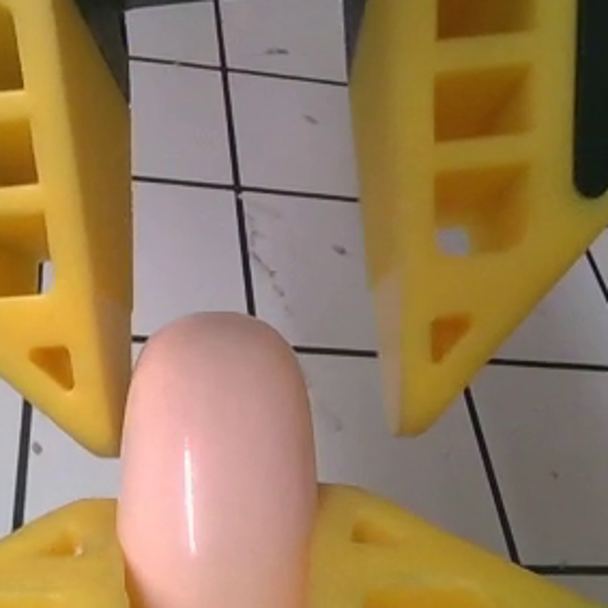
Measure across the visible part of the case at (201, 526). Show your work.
Real size ≈ 1.9 cm
Edges: (117, 526), (312, 526)
Size in the image = 312 - 117 = 195 px
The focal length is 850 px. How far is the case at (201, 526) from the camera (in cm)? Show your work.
Depth = focal length * real size / size in the image = 850 * 1.9 / 195 = 8.3 cm
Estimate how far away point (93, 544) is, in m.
0.079
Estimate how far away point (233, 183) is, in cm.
45.5
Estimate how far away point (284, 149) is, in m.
0.481
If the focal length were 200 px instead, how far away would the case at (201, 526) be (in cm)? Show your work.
Depth = focal length * real size / size in the image = 200 * 1.9 / 195 = 1.9 cm
